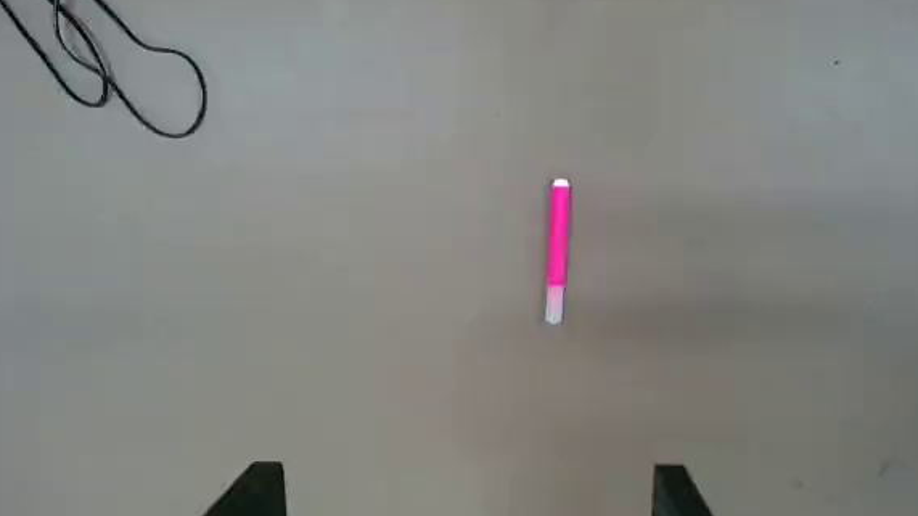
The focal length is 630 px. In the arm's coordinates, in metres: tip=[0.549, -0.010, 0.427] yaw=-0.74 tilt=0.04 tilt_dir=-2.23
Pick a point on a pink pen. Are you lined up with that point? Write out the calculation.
Pink pen: pixel (560, 248)
Where the gripper would land: (503, 247)
Error right in the image: about 0.052 m
Error up in the image: about 0.000 m
Image right, in the arm's axes = (cos(yaw), sin(yaw)) = (cos(-0.74), sin(-0.74)) = (0.738, -0.674)
Image up, in the arm's axes = (-sin(yaw), cos(yaw)) = (0.674, 0.738)
Move = error right * image right + error up * image up = 0.052 * (0.738, -0.674) + 0.000 * (0.674, 0.738) = (0.038, -0.035) m
Goal = tip + move = (0.549, -0.010) + (0.038, -0.035) = (0.587, -0.045) m
Length of the move = sqrt(0.038^2 + (-0.035)^2) = 0.052 m
Lined up (within 0.02 m)? 0.052 >= 0.02, so no
